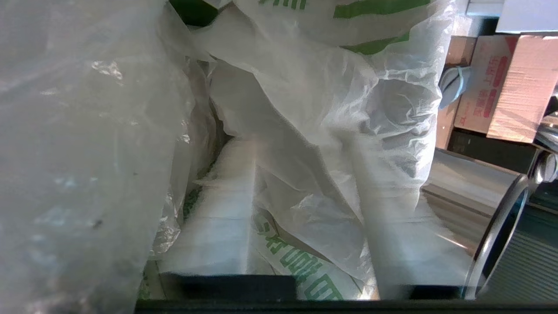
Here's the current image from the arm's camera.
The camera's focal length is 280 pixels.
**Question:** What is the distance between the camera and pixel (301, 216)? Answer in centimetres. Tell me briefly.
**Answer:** Pixel (301, 216) has a depth from the camera of 13.7 cm.

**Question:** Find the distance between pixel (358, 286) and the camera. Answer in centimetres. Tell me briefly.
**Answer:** From where the picture was taken, pixel (358, 286) is about 13.4 cm away.

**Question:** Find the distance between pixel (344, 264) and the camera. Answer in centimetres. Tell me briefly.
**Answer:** The estimated depth of pixel (344, 264) from the camera is 13.6 cm.

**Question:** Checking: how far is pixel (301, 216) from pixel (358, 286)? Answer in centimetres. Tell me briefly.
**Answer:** The segment joining pixel (301, 216) and pixel (358, 286) has a length of 4.3 cm.

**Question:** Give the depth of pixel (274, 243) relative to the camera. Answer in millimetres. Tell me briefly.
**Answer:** In this image, the depth of pixel (274, 243) is roughly 149 mm.

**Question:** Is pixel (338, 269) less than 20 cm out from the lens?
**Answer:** yes

